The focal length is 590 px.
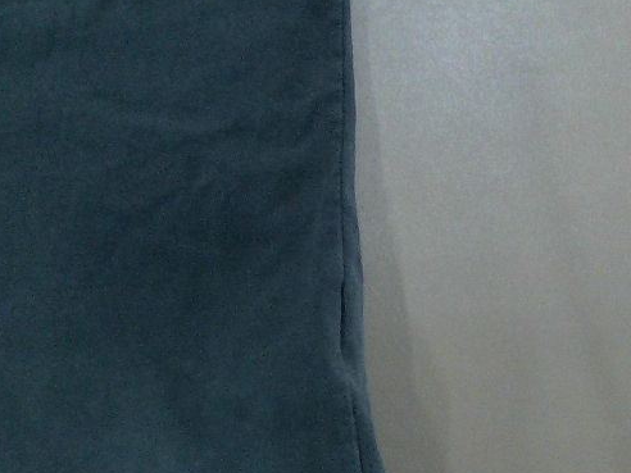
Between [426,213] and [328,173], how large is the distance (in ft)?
0.14

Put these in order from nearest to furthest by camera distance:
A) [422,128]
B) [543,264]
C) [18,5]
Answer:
[543,264] → [422,128] → [18,5]

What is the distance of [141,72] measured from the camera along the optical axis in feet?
0.88

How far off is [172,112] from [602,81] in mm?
185

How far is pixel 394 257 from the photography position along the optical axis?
0.769 ft

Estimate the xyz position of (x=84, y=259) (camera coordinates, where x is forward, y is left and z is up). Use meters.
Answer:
(0.241, 0.092, -0.009)

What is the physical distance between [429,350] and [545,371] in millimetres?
44

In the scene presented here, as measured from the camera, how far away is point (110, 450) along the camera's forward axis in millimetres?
215

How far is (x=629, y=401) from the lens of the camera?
0.21 m

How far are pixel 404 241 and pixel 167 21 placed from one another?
0.486 feet

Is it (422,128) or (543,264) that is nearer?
(543,264)

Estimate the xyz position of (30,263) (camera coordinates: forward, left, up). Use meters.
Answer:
(0.243, 0.114, -0.011)

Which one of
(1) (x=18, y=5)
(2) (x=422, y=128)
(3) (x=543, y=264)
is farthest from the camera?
(1) (x=18, y=5)

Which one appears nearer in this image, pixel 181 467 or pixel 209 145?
pixel 181 467

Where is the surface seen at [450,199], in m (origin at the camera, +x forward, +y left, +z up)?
(0.240, -0.055, 0.015)

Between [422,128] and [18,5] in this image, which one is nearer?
[422,128]

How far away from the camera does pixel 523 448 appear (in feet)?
0.68

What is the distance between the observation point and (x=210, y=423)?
0.21m

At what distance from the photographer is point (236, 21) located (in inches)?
10.72

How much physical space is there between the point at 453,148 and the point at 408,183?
25 mm

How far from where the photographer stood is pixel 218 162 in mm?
249

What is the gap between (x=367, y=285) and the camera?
0.763 feet

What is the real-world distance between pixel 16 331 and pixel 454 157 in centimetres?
18.7
